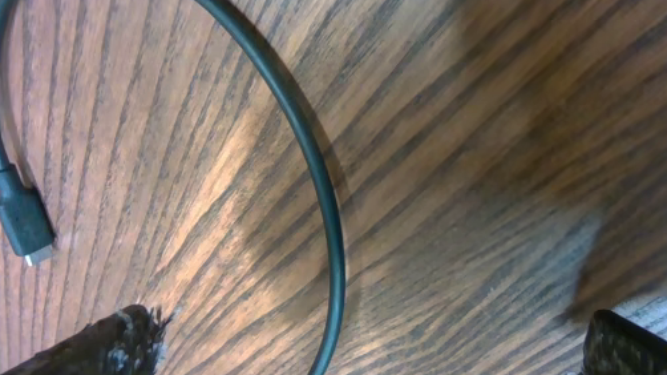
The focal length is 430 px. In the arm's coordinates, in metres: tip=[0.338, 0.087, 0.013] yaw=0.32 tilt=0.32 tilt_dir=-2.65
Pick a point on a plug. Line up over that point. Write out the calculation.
Plug: at (19, 206)
Spot straight below the gripper: (403, 267)
Gap right in the image ≈ -0.140 m
Gap up in the image ≈ -0.006 m (measured parallel to the ground, though from here the point appears above the landing spot)
Image right, in the arm's axes = (cos(yaw), sin(yaw)) = (cos(0.32), sin(0.32)) = (0.949, 0.315)
Image up, in the arm's axes = (-sin(yaw), cos(yaw)) = (-0.315, 0.949)
Move = gap right × image right + gap up × image up = -0.140 × (0.949, 0.315) + (-0.006) × (-0.315, 0.949) = (-0.131, -0.050) m
New position = tip + move = (0.338, 0.087) + (-0.131, -0.050) = (0.207, 0.037) m
Length of the move = √((-0.131)² + (-0.050)²) = 0.140 m
Lined up before the move (within 0.02 m)? 0.140 ≥ 0.02, so no
